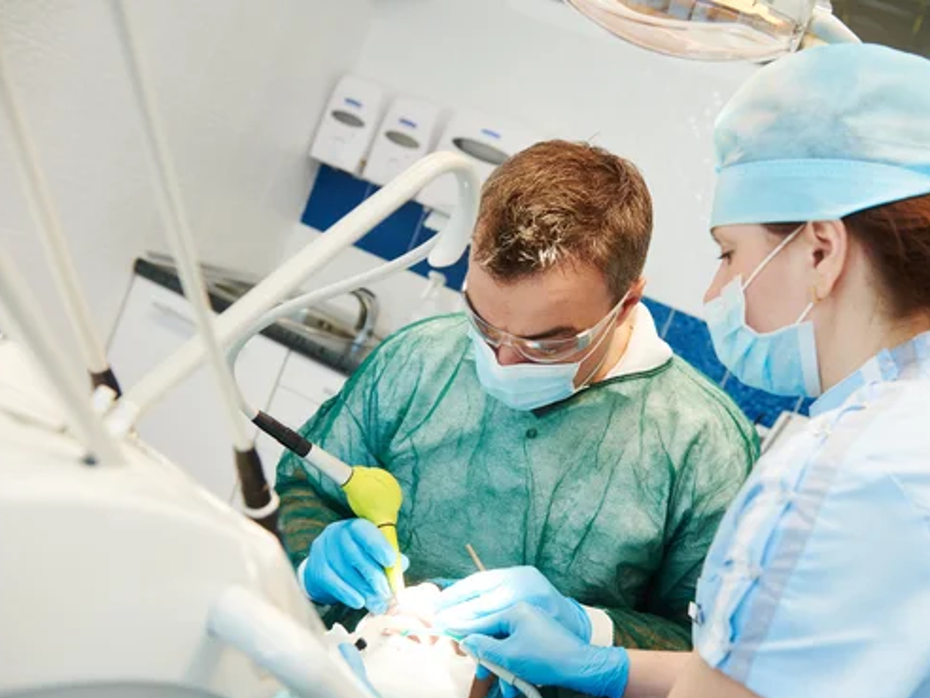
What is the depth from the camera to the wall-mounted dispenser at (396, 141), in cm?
361.9
